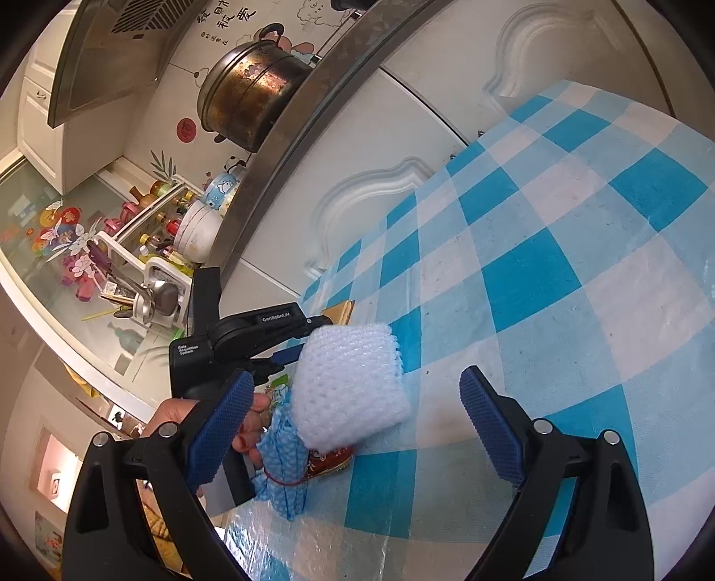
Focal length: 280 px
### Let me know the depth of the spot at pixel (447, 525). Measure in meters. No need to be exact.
0.09 m

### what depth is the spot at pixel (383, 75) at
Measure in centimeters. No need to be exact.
26 cm

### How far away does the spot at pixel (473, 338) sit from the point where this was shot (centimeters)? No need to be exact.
15 cm

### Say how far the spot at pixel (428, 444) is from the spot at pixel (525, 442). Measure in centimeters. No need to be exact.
8 cm

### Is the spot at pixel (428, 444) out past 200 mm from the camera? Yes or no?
no

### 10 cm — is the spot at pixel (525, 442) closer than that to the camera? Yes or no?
yes

